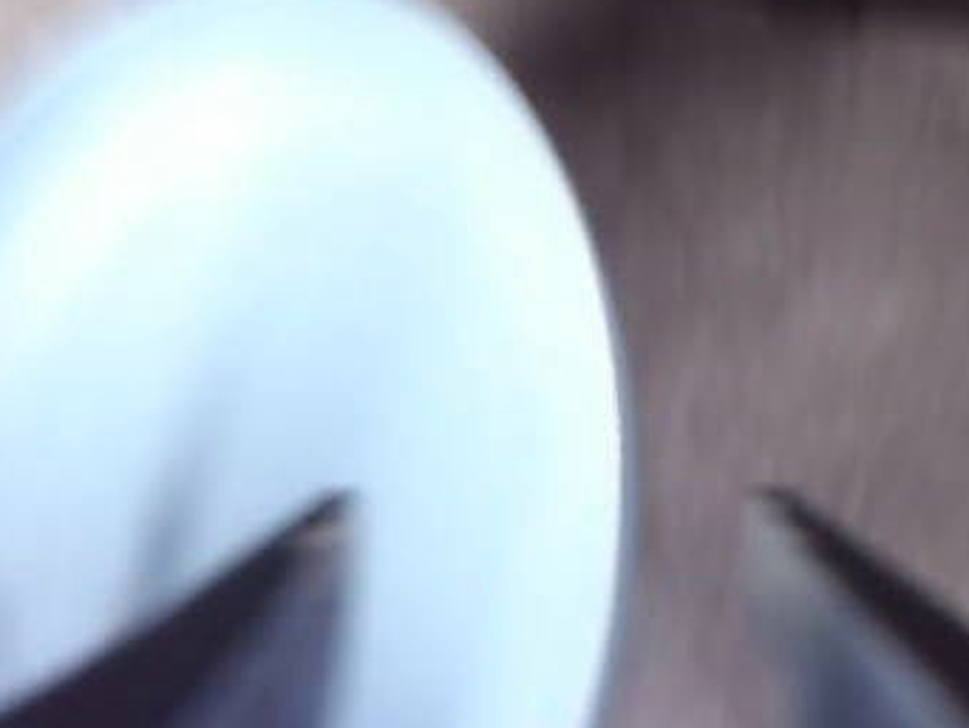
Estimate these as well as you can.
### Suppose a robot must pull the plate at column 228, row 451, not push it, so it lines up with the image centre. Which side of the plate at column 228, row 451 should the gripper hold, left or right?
right

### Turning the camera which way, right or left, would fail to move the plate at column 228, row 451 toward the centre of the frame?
right

